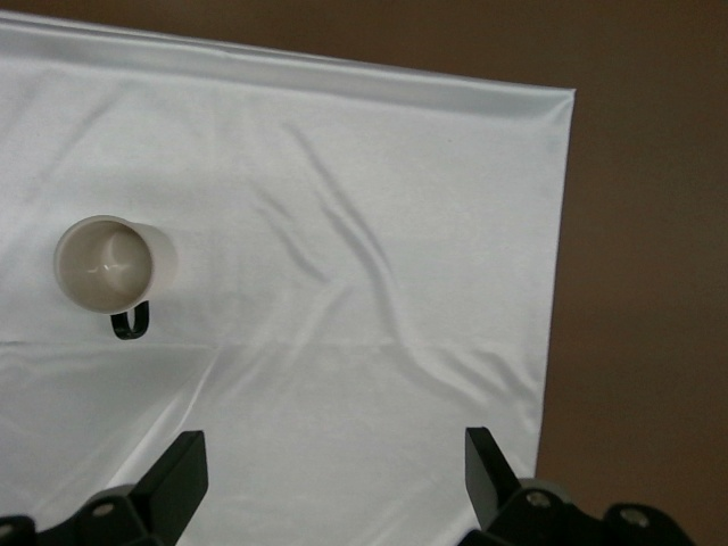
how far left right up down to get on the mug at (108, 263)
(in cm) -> 27.8 cm to the left and 3.4 cm up
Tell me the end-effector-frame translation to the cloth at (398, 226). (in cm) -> 5.2 cm to the right, 7.4 cm up and 37.3 cm forward
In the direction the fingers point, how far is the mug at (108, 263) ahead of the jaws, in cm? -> About 34.0 cm
